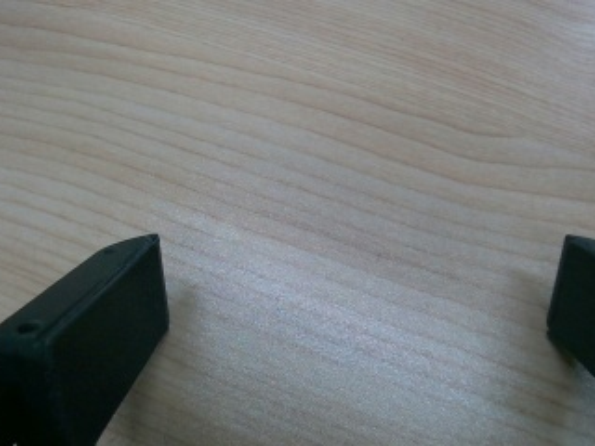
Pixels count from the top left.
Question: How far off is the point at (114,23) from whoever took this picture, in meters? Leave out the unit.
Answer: 0.153

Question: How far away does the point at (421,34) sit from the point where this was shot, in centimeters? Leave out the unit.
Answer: 14.2

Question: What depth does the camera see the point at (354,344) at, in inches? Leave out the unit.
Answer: 3.8

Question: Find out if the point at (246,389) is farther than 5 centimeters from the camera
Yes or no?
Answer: yes

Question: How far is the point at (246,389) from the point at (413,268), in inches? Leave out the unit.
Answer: 2.0

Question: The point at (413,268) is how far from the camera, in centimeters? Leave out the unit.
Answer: 10.4

